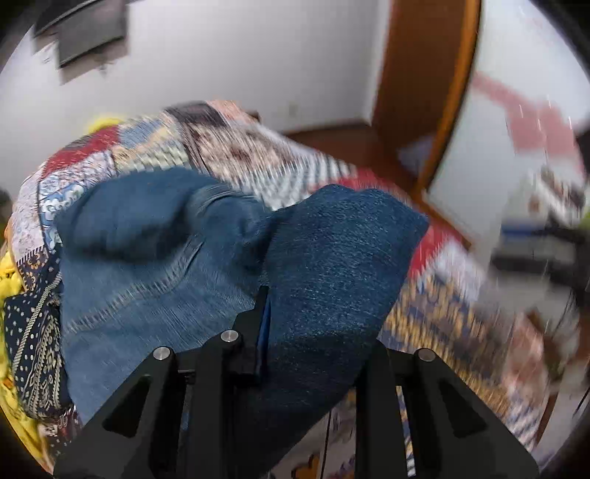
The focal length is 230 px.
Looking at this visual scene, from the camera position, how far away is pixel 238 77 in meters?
1.10

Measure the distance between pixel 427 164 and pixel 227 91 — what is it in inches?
48.47

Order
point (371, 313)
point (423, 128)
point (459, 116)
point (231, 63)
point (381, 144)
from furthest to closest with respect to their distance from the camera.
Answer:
point (381, 144)
point (423, 128)
point (231, 63)
point (459, 116)
point (371, 313)

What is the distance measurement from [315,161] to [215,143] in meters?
0.22

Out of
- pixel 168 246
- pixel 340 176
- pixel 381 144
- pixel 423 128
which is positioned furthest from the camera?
pixel 381 144

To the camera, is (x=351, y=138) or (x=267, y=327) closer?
(x=267, y=327)

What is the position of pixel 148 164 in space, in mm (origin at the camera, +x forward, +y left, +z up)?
(322, 259, 129)

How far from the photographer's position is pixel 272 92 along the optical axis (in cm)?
131.0

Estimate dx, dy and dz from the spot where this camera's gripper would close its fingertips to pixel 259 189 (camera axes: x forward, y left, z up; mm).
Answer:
(223, 57, 112)

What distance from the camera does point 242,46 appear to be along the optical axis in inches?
37.65

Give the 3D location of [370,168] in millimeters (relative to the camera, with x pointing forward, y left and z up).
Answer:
(1448, -517, 478)

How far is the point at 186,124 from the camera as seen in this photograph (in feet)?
1.37

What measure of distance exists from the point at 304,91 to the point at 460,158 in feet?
3.86

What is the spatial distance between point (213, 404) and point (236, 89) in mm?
1513

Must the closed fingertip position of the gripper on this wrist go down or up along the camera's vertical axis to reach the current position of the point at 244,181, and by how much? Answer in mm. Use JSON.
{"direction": "up", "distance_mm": 132}

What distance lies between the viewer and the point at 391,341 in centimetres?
18.5

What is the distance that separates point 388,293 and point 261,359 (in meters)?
0.04

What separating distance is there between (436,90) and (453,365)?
1.89m

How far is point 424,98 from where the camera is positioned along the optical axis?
1.34m

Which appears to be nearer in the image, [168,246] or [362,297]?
[362,297]

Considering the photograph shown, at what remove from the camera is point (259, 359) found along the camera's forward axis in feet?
0.20

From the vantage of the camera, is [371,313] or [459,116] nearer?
[371,313]

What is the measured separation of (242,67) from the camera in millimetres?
1064

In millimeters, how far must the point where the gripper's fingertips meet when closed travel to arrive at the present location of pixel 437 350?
162

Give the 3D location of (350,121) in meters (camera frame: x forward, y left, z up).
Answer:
(1.912, -0.524, 1.115)

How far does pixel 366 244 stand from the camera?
0.230ft

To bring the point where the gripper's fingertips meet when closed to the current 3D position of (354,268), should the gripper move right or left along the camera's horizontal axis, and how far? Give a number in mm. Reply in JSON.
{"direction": "right", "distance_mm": 19}
